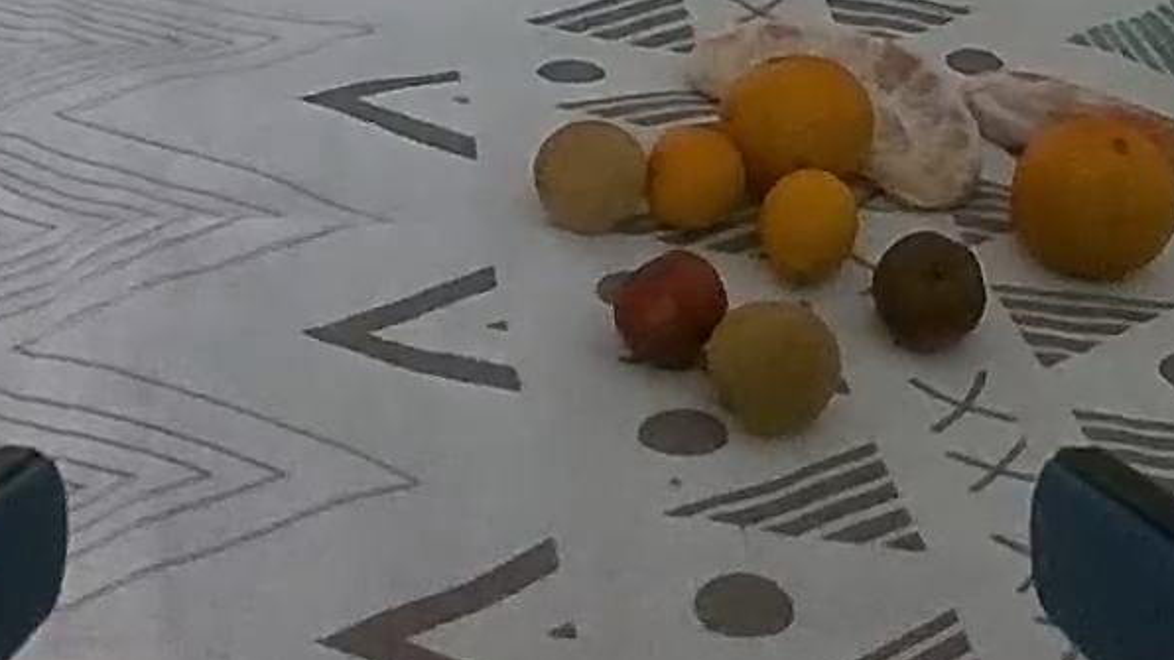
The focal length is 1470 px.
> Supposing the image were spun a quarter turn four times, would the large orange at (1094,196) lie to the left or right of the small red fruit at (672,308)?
right
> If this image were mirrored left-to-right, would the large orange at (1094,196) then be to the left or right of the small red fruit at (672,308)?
left
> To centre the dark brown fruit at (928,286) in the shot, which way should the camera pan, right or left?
right
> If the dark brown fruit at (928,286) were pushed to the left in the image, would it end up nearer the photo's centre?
yes
